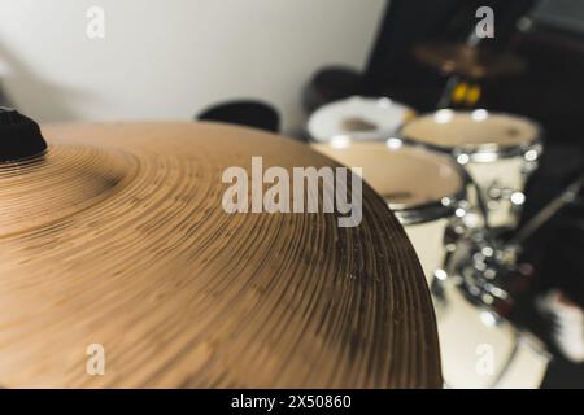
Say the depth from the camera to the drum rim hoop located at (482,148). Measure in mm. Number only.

1009

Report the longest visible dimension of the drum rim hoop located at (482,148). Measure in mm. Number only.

310

